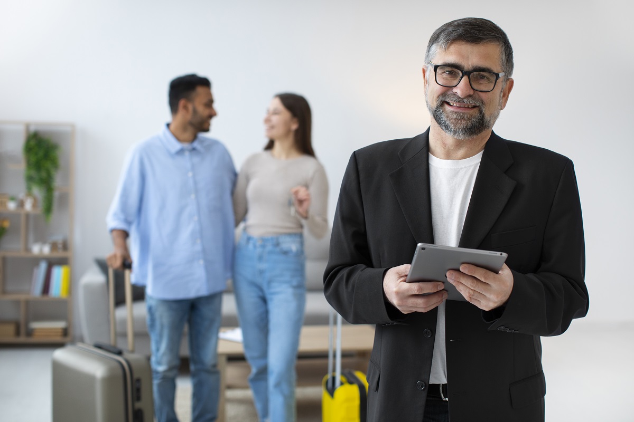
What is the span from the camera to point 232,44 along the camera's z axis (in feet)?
14.8

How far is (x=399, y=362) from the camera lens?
1.10m

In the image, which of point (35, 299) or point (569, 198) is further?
point (35, 299)

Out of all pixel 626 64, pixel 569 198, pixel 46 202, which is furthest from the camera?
pixel 46 202

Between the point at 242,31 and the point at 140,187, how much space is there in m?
2.48

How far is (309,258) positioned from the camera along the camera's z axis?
14.1 ft

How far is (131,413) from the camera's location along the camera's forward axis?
2109 millimetres

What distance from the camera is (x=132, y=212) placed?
2391mm

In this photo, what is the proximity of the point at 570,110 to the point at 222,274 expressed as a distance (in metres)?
1.47

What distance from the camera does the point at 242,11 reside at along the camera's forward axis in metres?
4.49

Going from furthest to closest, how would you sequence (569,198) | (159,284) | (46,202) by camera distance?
1. (46,202)
2. (159,284)
3. (569,198)

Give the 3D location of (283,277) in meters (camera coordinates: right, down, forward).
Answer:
(-0.13, 0.26, 2.32)

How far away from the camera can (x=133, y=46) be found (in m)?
4.45

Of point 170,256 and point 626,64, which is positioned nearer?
point 626,64

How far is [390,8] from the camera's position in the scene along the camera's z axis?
13.1 ft

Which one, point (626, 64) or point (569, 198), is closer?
point (569, 198)

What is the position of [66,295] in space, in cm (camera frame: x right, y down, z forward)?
(-185, 62, 428)

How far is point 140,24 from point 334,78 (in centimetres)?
154

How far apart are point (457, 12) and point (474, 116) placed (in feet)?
5.07

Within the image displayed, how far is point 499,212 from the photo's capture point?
1.05m

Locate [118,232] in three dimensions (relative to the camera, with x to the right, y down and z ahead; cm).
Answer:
(-80, 9, 234)

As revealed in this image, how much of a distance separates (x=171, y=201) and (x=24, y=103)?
2.72m

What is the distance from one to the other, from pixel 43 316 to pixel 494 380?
422 centimetres
